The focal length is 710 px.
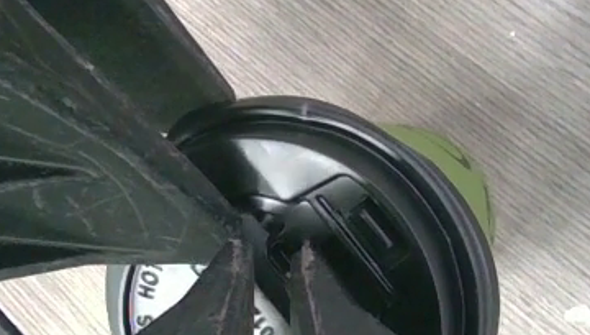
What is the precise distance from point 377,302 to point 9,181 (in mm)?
71

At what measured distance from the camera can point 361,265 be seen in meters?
0.14

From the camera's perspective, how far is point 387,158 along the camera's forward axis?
144 mm

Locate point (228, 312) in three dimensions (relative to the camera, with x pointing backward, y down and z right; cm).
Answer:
(-10.5, 2.2, -1.0)

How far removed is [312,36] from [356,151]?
0.430 feet

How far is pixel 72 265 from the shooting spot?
5.34 inches

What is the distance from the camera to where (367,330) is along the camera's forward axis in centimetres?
9.7

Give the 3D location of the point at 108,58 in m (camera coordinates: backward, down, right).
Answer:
(-0.152, -0.023, -0.040)

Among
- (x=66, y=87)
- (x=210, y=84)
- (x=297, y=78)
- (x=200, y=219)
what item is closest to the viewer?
(x=66, y=87)

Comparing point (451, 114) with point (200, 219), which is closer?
point (200, 219)

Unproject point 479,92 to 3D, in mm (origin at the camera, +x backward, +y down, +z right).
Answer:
(-244, -26, 63)

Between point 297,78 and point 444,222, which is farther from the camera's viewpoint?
point 297,78

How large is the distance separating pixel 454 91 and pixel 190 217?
0.14 metres

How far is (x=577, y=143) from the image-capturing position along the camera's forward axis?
0.765 feet

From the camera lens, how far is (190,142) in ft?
0.51

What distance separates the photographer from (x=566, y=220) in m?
0.24

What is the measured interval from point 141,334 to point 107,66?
76 mm

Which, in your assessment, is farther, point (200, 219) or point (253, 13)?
point (253, 13)

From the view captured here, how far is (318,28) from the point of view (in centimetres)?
26.6

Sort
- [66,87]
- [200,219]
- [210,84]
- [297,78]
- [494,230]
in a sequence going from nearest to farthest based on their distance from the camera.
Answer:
[66,87] < [200,219] < [210,84] < [494,230] < [297,78]

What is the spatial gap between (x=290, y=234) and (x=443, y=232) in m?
0.03

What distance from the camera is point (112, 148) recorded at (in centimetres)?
11.9
